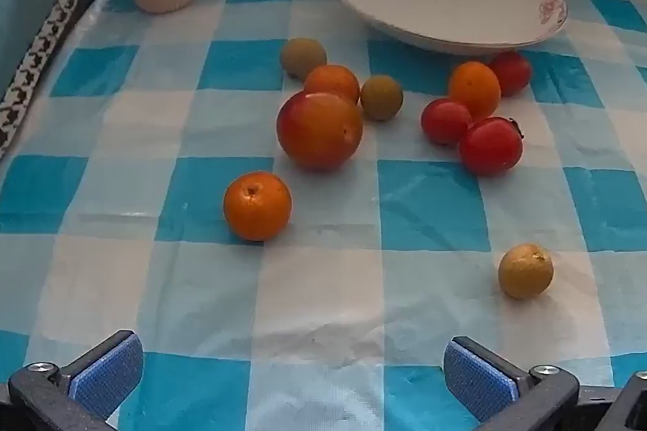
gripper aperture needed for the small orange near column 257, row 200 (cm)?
3.2
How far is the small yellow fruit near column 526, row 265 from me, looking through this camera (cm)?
19.2
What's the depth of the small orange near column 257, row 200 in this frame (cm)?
21.3
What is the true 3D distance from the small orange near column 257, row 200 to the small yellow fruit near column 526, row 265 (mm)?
125
